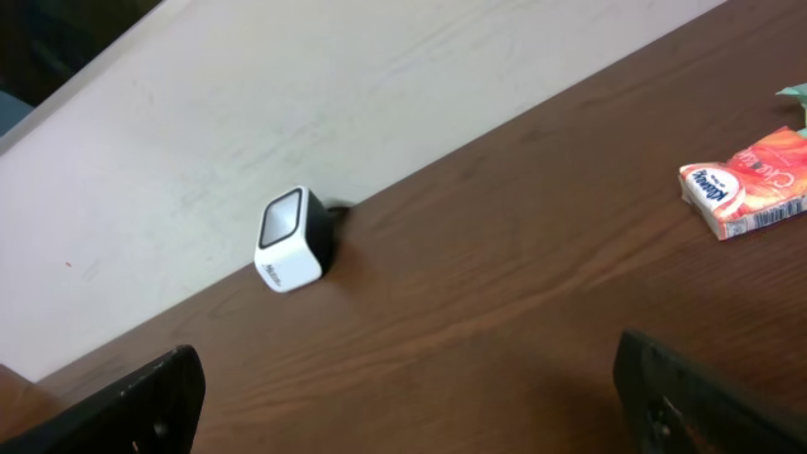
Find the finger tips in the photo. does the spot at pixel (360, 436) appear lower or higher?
The spot at pixel (360, 436) is lower in the photo.
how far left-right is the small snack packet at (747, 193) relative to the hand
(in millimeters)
Around 215 millimeters to the right.
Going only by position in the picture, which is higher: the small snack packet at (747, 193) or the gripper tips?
The small snack packet at (747, 193) is higher in the picture.
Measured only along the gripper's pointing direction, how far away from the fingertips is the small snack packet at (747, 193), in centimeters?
Around 16.7 centimeters to go.
